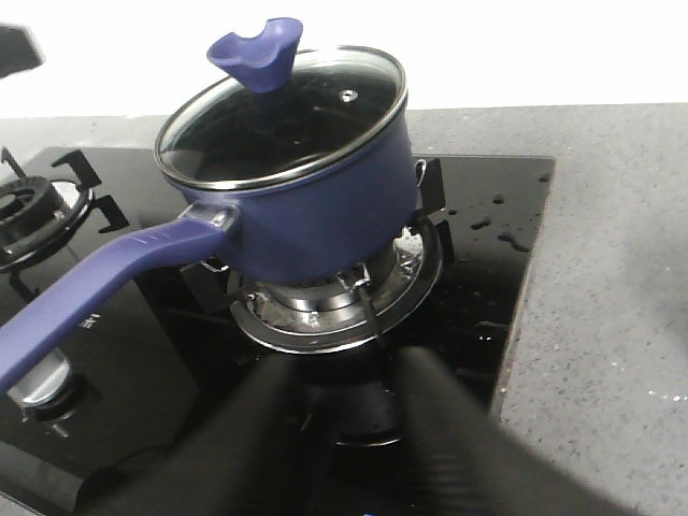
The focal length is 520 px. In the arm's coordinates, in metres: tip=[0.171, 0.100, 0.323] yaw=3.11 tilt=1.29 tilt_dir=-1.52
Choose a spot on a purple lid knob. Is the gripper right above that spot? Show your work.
Purple lid knob: at (261, 59)
Going straight down, the gripper lands: below the picture
Error right in the picture ≈ -0.044 m
Error up in the picture ≈ 0.233 m
Picture right, in the arm's axes = (cos(yaw), sin(yaw)) = (cos(3.11), sin(3.11)) = (-1.000, 0.032)
Picture up, in the arm's axes = (-sin(yaw), cos(yaw)) = (-0.032, -1.000)
Move = error right × picture right + error up × picture up = -0.044 × (-1.000, 0.032) + 0.233 × (-0.032, -1.000) = (0.037, -0.234) m
Goal = tip + move = (0.171, 0.100) + (0.037, -0.234) = (0.208, -0.134) m
Length of the move = √(0.037² + (-0.234)²) = 0.237 m
Lined up (within 0.02 m)? 0.237 ≥ 0.02, so no
